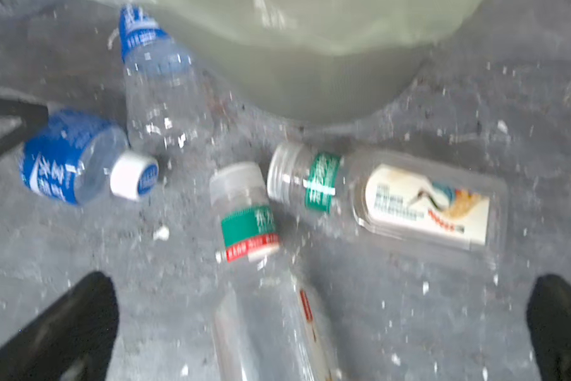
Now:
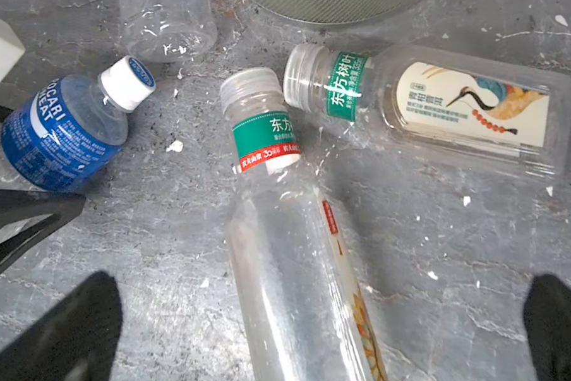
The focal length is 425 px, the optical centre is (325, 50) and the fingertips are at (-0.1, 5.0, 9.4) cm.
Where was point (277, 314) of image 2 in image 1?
out of view
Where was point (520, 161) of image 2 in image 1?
[469, 254]
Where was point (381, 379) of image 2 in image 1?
out of view
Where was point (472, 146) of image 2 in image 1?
[429, 240]
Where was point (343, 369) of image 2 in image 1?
out of view
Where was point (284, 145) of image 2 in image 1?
[266, 236]
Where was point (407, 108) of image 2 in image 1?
[373, 207]
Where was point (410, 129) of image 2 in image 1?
[376, 223]
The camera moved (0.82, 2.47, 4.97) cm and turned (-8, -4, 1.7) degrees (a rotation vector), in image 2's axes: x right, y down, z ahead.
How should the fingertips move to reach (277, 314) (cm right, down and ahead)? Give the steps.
Match in image 1: out of view, so can't triangulate
Estimated depth ~ 21.6 cm
Right of the camera ~ -2.4 cm
Down from the camera ~ 12.6 cm
Offset = (right, down, depth) - fingertips = (-2.4, 12.6, 21.6) - (-0.1, 5.0, 9.4) = (-2.3, 7.6, 12.2) cm
Is that point where the fingertips would close? no
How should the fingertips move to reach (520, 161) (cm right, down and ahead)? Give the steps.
Match in image 1: (469, 254)
Lens distortion: small, but non-square pixels can throw off triangulation
Estimated depth ~ 21.9 cm
Right of the camera ~ 10.1 cm
Down from the camera ~ 5.4 cm
Offset = (right, down, depth) - fingertips = (10.1, 5.4, 21.9) - (-0.1, 5.0, 9.4) = (10.2, 0.4, 12.5) cm
Is that point where the fingertips would close? no
